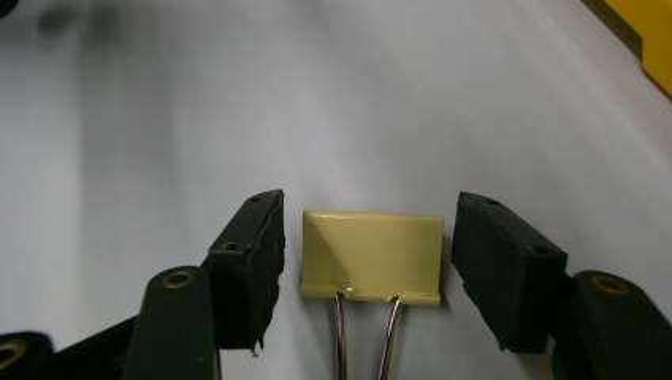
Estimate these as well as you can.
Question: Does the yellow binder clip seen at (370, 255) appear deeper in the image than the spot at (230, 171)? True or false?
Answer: False

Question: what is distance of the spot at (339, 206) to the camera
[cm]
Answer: 12.5 centimeters

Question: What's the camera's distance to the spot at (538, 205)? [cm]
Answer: 11.8 centimeters

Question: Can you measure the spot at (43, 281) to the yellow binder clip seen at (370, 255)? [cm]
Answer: 12.1 centimeters

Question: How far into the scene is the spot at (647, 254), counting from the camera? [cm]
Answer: 10.9 centimeters

